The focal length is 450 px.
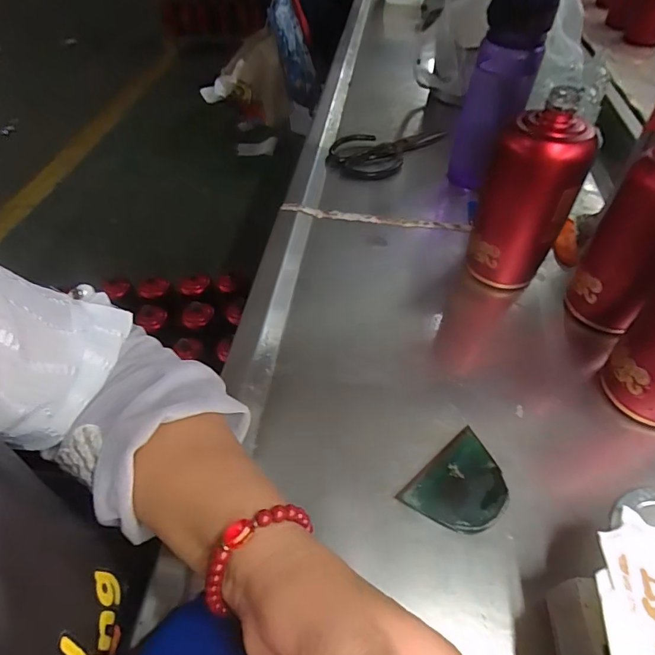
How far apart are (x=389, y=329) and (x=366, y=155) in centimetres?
25.9

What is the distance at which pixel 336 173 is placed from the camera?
63.2cm

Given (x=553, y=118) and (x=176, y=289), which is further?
(x=176, y=289)

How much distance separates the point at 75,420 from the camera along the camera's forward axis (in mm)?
279

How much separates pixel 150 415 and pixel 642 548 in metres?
0.284

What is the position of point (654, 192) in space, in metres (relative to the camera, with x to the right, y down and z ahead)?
(0.266, -0.110, 0.365)

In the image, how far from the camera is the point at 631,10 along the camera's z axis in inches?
35.03

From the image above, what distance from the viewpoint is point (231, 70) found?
1.274 metres

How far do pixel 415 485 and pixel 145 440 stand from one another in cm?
19.5

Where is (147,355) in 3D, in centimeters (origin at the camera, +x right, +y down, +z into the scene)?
(-12.4, 1.9, 30.9)

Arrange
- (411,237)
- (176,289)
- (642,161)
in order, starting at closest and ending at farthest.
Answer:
1. (642,161)
2. (411,237)
3. (176,289)

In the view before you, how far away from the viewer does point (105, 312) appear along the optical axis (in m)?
0.308

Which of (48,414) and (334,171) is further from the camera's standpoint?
(334,171)

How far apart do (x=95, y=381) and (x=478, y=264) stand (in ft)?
1.239

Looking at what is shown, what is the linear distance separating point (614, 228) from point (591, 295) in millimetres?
65

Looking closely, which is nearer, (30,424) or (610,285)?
(30,424)

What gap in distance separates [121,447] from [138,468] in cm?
1.8

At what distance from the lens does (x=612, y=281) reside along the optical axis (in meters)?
0.410

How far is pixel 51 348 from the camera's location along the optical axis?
0.253 meters

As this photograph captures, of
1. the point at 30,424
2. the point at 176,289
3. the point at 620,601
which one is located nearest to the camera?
the point at 620,601

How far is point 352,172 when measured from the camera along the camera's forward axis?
2.050ft

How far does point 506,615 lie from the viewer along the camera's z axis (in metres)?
0.284

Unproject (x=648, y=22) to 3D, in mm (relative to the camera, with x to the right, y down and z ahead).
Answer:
(630, -598, 879)
